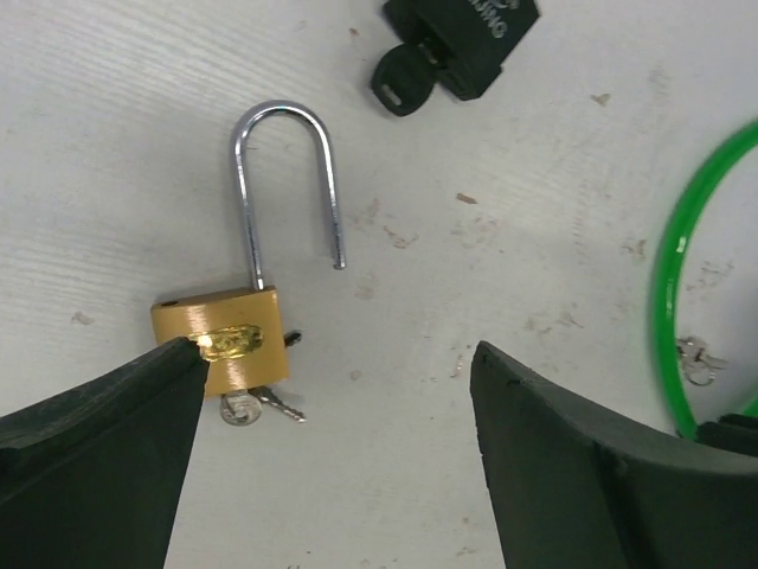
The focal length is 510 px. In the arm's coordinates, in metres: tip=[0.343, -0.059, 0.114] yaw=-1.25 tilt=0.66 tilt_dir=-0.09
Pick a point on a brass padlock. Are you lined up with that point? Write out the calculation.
Brass padlock: pixel (229, 320)
Where the gripper would land, going straight down: (275, 265)
Offset right in the image ~ -0.025 m
Offset up in the image ~ -0.020 m
Image right, in the arm's axes = (cos(yaw), sin(yaw)) = (cos(-1.25), sin(-1.25)) = (0.315, -0.949)
Image up, in the arm's axes = (-sin(yaw), cos(yaw)) = (0.949, 0.315)
Move = offset right * image right + offset up * image up = -0.025 * (0.315, -0.949) + (-0.020) * (0.949, 0.315) = (-0.027, 0.017) m
Goal = tip + move = (0.343, -0.059) + (-0.027, 0.017) = (0.316, -0.042) m
Distance to move = sqrt((-0.027)**2 + 0.017**2) = 0.032 m
Lined up (within 0.02 m)? 0.032 >= 0.02, so no
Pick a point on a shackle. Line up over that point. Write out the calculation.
Shackle: pixel (274, 107)
Where the gripper would land, going straight down: (275, 265)
Offset right in the image ~ 0.002 m
Offset up in the image ~ 0.072 m
Image right, in the arm's axes = (cos(yaw), sin(yaw)) = (cos(-1.25), sin(-1.25)) = (0.315, -0.949)
Image up, in the arm's axes = (-sin(yaw), cos(yaw)) = (0.949, 0.315)
Move = offset right * image right + offset up * image up = 0.002 * (0.315, -0.949) + 0.072 * (0.949, 0.315) = (0.069, 0.021) m
Goal = tip + move = (0.343, -0.059) + (0.069, 0.021) = (0.412, -0.038) m
Distance to move = sqrt(0.069**2 + 0.021**2) = 0.072 m
Already lined up (within 0.02 m)? 0.072 >= 0.02, so no
